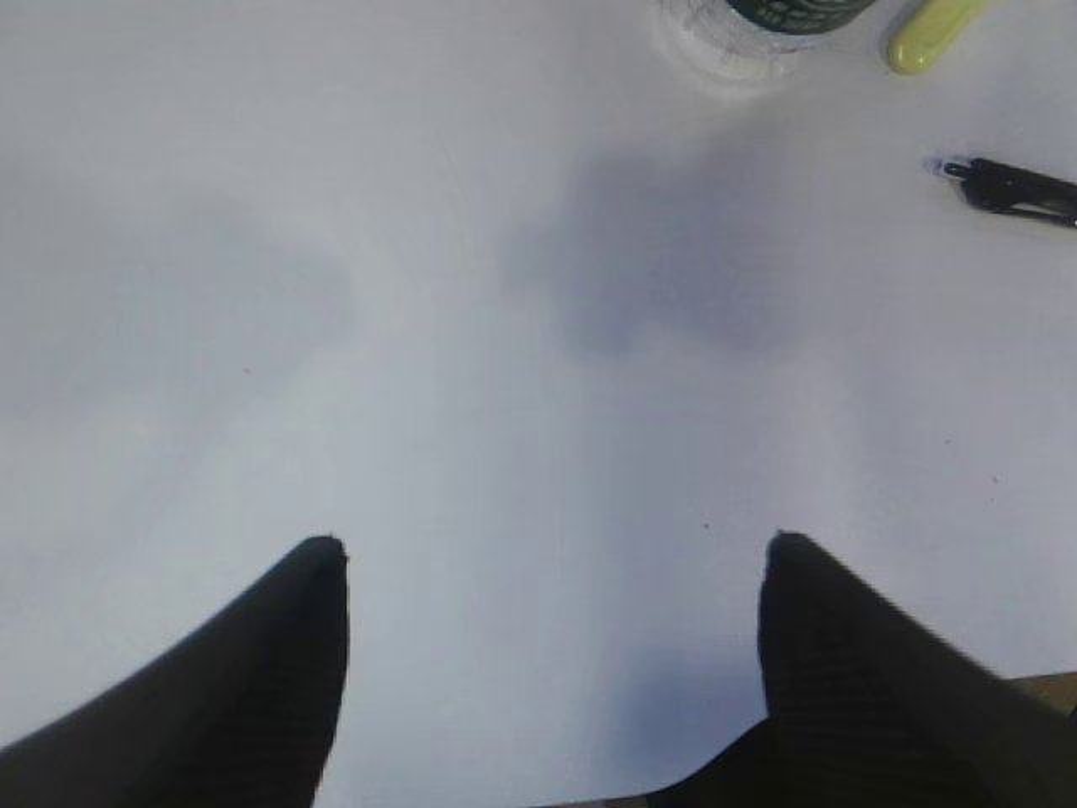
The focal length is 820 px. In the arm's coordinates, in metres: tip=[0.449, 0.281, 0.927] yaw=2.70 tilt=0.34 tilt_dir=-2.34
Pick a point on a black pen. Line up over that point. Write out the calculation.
Black pen: at (1010, 187)
Going straight down, the gripper lands at: (495, 453)
Offset right in the image ≈ 0.174 m
Offset up in the image ≈ 0.090 m
Image right, in the arm's axes = (cos(yaw), sin(yaw)) = (cos(2.70), sin(2.70)) = (-0.904, 0.427)
Image up, in the arm's axes = (-sin(yaw), cos(yaw)) = (-0.427, -0.904)
Move = offset right × image right + offset up × image up = 0.174 × (-0.904, 0.427) + 0.090 × (-0.427, -0.904) = (-0.196, -0.007) m
Target = tip + move = (0.449, 0.281) + (-0.196, -0.007) = (0.253, 0.274) m
Length of the move = √((-0.196)² + (-0.007)²) = 0.196 m
Already lined up (within 0.02 m)? 0.196 ≥ 0.02, so no
